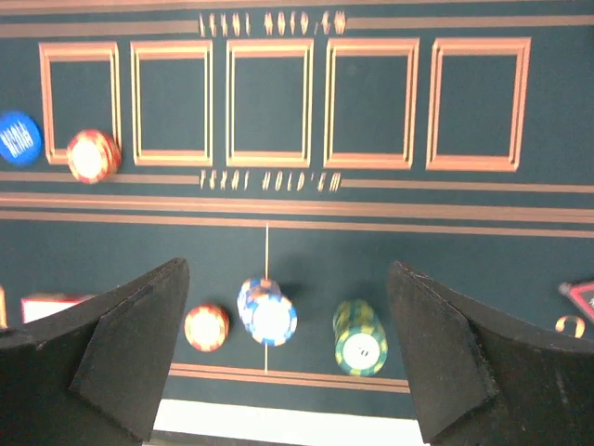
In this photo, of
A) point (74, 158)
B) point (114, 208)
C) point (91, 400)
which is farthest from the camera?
point (114, 208)

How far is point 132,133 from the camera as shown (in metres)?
0.348

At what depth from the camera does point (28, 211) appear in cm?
36.8

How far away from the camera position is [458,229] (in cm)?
32.9

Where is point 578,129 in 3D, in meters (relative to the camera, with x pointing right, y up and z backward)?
(0.243, 0.079, -0.309)

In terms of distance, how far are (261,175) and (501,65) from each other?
0.229m

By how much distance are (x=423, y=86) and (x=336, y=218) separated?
138mm

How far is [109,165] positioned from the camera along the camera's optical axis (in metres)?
0.338

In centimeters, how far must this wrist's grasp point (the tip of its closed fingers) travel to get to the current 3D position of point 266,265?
20.4

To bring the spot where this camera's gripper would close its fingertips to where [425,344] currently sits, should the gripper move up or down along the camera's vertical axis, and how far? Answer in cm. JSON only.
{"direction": "down", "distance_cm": 1.7}

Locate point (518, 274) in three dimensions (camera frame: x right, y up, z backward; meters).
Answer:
(0.202, -0.048, -0.328)

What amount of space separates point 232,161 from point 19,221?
23.3 cm

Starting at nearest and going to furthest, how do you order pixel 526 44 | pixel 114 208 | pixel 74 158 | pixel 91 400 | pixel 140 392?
pixel 91 400 < pixel 140 392 < pixel 526 44 < pixel 74 158 < pixel 114 208

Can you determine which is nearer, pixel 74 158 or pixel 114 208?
pixel 74 158

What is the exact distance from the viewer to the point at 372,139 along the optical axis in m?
0.327

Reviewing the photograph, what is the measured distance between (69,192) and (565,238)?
18.48 inches

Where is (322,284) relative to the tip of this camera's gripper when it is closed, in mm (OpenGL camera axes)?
(29, -41, -198)

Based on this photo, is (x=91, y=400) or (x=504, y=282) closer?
(x=91, y=400)

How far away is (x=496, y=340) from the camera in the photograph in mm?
72

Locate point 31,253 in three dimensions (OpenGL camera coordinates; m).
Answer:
(-0.273, -0.033, -0.374)

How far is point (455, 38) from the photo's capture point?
31.0 cm

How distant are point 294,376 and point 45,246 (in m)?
0.286

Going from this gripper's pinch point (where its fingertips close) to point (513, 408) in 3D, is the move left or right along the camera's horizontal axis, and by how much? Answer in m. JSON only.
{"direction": "right", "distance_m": 0.043}

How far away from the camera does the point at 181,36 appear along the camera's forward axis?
1.090 ft

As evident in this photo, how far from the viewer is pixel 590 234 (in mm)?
318

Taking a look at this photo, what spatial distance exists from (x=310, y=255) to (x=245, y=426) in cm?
19.2

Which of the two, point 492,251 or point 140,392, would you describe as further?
point 492,251
